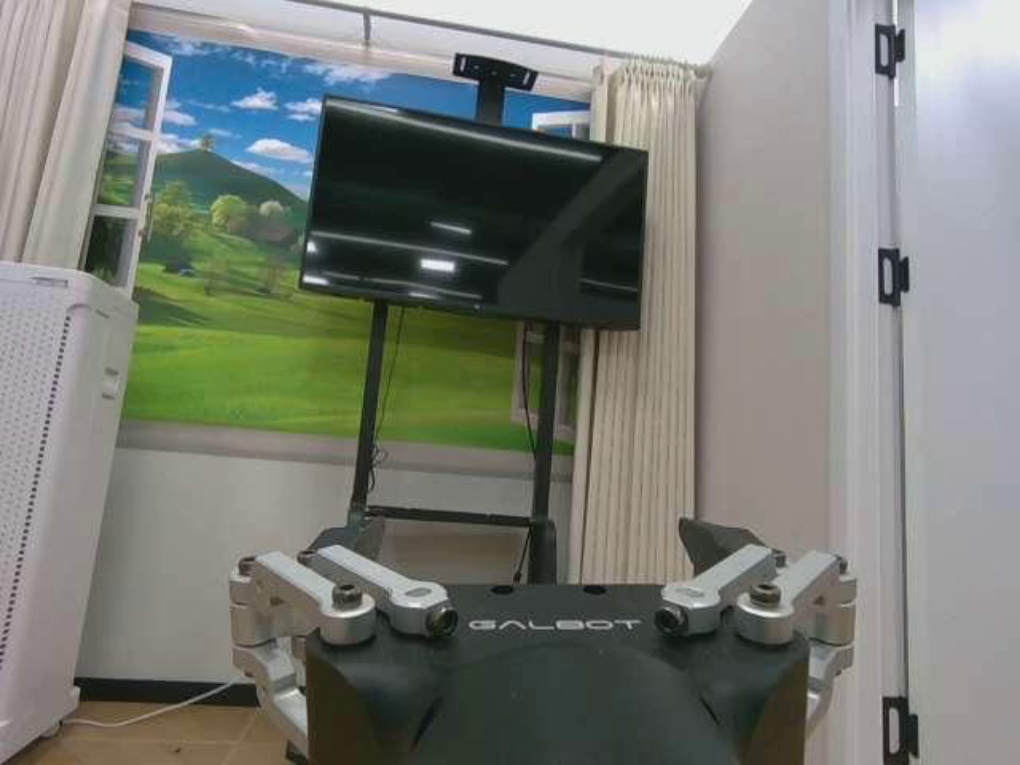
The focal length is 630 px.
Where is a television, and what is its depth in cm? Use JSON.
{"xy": [469, 211], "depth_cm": 178.1}
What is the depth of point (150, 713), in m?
1.657
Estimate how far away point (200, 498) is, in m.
1.817
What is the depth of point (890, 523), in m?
1.269
